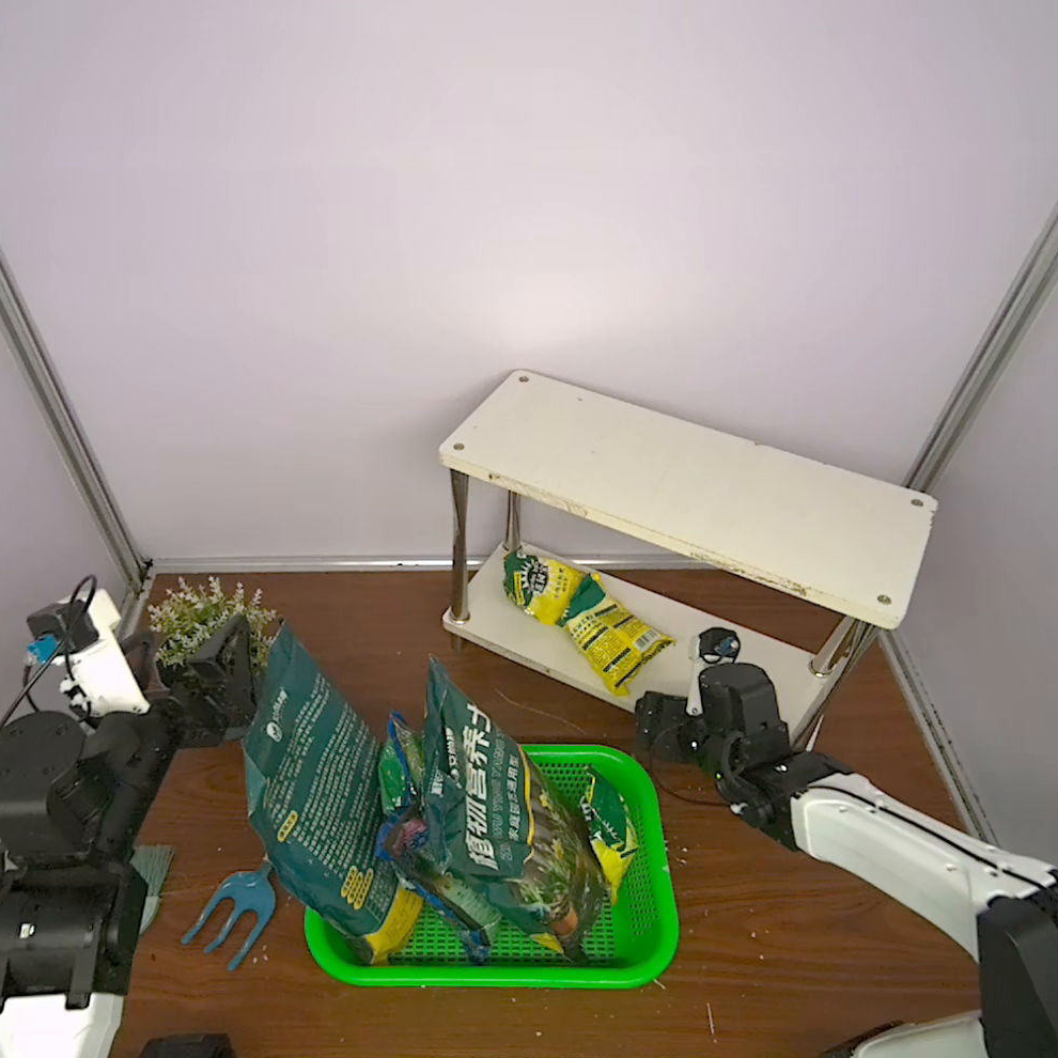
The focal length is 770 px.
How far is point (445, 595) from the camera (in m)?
1.04
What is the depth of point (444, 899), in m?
0.74
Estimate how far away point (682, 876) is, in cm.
92.0
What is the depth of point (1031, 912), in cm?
44.7
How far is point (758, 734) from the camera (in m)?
0.69
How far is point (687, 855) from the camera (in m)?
0.93
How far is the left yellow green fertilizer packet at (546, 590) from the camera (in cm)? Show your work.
Actual size ≈ 13.0 cm
Edges: (500, 576), (593, 603)
Size in the image = sqrt((593 - 500)^2 + (603 - 576)^2) = 97 px
Distance from the camera = focal length * actual size / size in the image = 770 * 13.0 / 97 = 103.2 cm
